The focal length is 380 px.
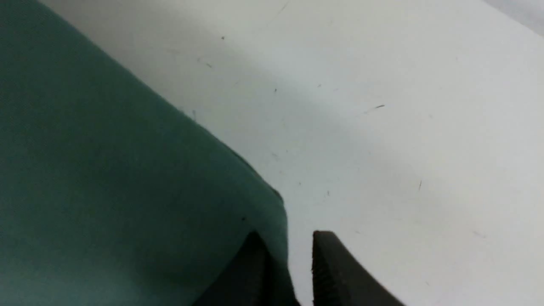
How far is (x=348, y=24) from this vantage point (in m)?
0.274

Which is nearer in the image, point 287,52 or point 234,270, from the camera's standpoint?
point 234,270

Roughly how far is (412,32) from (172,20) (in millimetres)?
168

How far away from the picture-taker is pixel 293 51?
263 mm

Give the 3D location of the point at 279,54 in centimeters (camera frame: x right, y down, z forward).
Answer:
(-0.1, -7.1, 26.1)

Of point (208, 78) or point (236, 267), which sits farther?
point (208, 78)

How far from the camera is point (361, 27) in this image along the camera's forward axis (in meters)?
0.274

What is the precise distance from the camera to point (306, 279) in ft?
0.649

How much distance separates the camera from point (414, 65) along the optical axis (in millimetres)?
264

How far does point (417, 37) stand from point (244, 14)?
0.404 feet

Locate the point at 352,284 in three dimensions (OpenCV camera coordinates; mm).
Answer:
(16, 27, 84)

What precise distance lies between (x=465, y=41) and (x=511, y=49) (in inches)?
1.35

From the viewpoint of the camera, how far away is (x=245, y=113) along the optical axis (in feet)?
0.779

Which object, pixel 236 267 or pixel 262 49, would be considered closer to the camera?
pixel 236 267

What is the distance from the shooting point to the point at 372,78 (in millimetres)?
258

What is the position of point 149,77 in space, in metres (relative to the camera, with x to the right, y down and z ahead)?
(-0.082, -0.051, 0.241)

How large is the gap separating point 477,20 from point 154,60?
0.233 metres

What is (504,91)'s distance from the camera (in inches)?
10.19

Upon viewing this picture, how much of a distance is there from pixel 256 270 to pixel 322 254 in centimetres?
2.0

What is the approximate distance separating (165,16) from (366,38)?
0.139 m

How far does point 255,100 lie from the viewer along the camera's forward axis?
24.3cm
